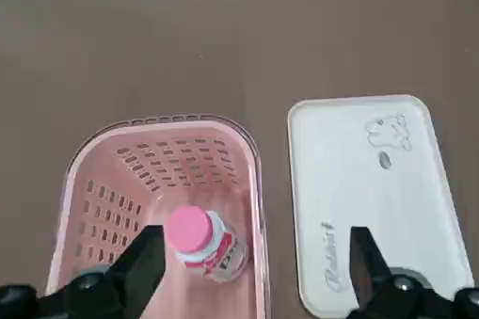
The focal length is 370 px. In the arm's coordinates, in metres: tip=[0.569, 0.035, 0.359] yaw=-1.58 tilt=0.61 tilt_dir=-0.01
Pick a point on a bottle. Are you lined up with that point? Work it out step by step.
Bottle: pixel (211, 250)
Spot straight below the gripper: (277, 283)
Error right in the image ~ -0.056 m
Error up in the image ~ 0.018 m
Image right, in the arm's axes = (cos(yaw), sin(yaw)) = (cos(-1.58), sin(-1.58)) = (-0.009, -1.000)
Image up, in the arm's axes = (-sin(yaw), cos(yaw)) = (1.000, -0.009)
Move = error right * image right + error up * image up = -0.056 * (-0.009, -1.000) + 0.018 * (1.000, -0.009) = (0.019, 0.056) m
Goal = tip + move = (0.569, 0.035) + (0.019, 0.056) = (0.588, 0.091) m
Distance to move = sqrt(0.019**2 + 0.056**2) = 0.059 m
Lined up (within 0.02 m)? 0.059 >= 0.02, so no
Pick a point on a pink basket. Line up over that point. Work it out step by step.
Pink basket: pixel (141, 168)
Spot straight below the gripper: (277, 283)
Error right in the image ~ -0.168 m
Error up in the image ~ 0.126 m
Image right, in the arm's axes = (cos(yaw), sin(yaw)) = (cos(-1.58), sin(-1.58)) = (-0.009, -1.000)
Image up, in the arm's axes = (-sin(yaw), cos(yaw)) = (1.000, -0.009)
Move = error right * image right + error up * image up = -0.168 * (-0.009, -1.000) + 0.126 * (1.000, -0.009) = (0.128, 0.167) m
Goal = tip + move = (0.569, 0.035) + (0.128, 0.167) = (0.697, 0.202) m
Distance to move = sqrt(0.128**2 + 0.167**2) = 0.210 m
Already lined up (within 0.02 m)? 0.210 >= 0.02, so no
